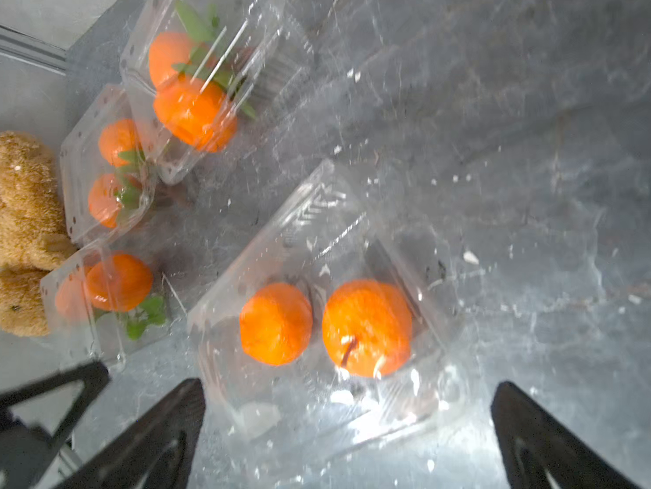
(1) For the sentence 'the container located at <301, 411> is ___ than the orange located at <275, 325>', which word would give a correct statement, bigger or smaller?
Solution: bigger
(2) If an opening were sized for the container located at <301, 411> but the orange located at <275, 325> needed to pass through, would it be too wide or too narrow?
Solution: too wide
